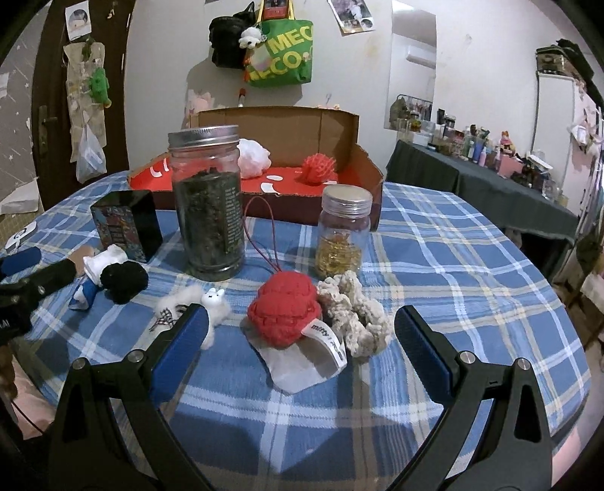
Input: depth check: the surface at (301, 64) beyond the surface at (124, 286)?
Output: yes
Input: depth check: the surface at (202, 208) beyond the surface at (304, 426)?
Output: yes
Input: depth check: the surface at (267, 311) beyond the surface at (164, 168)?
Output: no
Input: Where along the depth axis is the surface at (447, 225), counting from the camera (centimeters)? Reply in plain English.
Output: I'd estimate 32.6 cm.
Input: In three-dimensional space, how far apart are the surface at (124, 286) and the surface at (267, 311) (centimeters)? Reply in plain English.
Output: The distance is about 13.0 cm.
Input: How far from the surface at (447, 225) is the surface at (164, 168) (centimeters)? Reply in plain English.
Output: Straight line: 50.6 cm.
